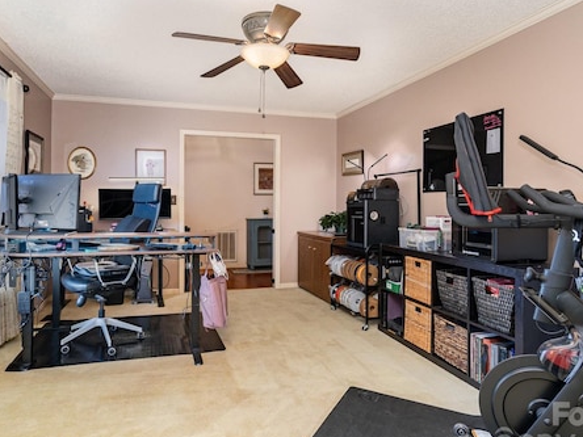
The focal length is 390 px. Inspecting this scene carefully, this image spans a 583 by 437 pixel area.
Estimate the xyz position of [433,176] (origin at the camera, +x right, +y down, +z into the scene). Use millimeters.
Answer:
(1343, -408, 3763)

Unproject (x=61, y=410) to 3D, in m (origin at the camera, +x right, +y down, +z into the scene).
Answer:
(-1.36, 1.12, 2.26)

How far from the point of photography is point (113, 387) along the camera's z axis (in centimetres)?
255

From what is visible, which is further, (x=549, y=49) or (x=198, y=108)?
(x=198, y=108)

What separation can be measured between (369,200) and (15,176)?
9.96ft

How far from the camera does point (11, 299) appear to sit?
319 centimetres

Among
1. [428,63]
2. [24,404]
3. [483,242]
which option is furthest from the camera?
[428,63]

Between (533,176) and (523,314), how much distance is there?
101cm

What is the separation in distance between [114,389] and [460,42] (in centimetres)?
365

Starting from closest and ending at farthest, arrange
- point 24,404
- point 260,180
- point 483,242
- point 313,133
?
point 24,404
point 483,242
point 313,133
point 260,180

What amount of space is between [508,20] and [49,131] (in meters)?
4.84

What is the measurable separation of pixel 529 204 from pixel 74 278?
3.22m

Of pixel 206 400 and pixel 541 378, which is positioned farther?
pixel 206 400

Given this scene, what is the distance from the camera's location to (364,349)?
334 centimetres

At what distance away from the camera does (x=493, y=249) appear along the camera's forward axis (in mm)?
2606

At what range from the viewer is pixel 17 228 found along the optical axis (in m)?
2.74

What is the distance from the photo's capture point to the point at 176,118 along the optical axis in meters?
5.05

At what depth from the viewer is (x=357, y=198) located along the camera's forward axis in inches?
161

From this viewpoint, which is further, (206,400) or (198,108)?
(198,108)

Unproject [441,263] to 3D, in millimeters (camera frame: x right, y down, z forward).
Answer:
(1165, 341, 3134)

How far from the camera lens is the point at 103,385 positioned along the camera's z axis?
2.58 metres

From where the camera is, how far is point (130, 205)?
187 inches

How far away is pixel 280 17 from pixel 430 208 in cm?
251
